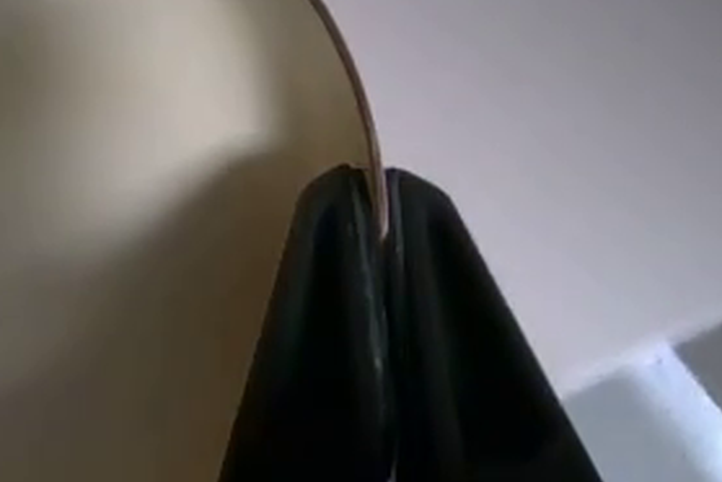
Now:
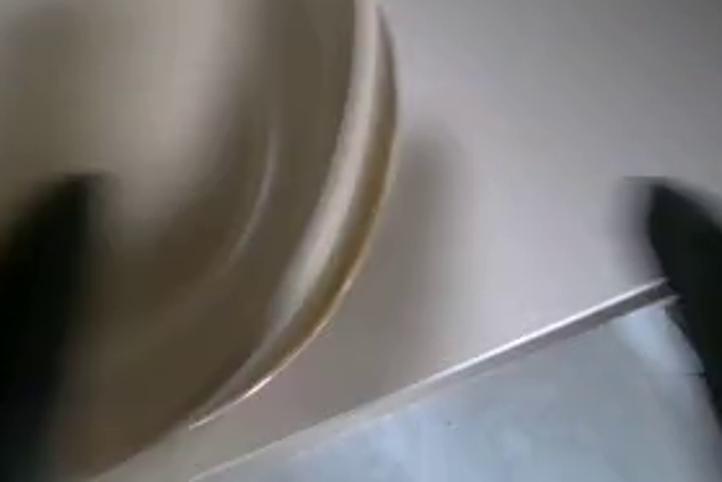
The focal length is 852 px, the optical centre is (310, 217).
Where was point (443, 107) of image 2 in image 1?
[443, 82]
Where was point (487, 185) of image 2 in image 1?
[505, 184]
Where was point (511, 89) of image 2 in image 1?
[531, 57]
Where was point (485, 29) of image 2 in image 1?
out of view
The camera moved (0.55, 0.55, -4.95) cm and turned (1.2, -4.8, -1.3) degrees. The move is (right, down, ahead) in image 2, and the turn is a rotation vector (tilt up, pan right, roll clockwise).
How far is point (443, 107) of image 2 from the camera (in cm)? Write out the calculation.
Same point in image 1: (443, 82)
Lens distortion: small
Without the rotation = (443, 82) rotated by (-1.2, 4.8, 1.3) degrees = (520, 102)
Disparity in x = 520 − 443 = 77 px
Pixels from centre = 520 − 310 = 210 px
Depth = (focal length × move right − pixels from centre × move ahead) ÷ disparity = (852 × 0.55 − 210 × (-4.95)) ÷ 77 = (468.6 − (-1039.5)) ÷ 77 = 1508.1 ÷ 77 = 19.6 cm
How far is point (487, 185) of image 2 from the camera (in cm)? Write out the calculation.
Same point in image 1: (505, 184)
Lens distortion: small
Without the rotation = (505, 184) rotated by (-1.2, 4.8, 1.3) degrees = (582, 207)
Disparity in x = 582 − 487 = 95 px
Pixels from centre = 582 − 310 = 272 px
Depth = (focal length × move right − pixels from centre × move ahead) ÷ disparity = (852 × 0.55 − 272 × (-4.95)) ÷ 95 = (468.6 − (-1346.4)) ÷ 95 = 1815 ÷ 95 = 19.1 cm
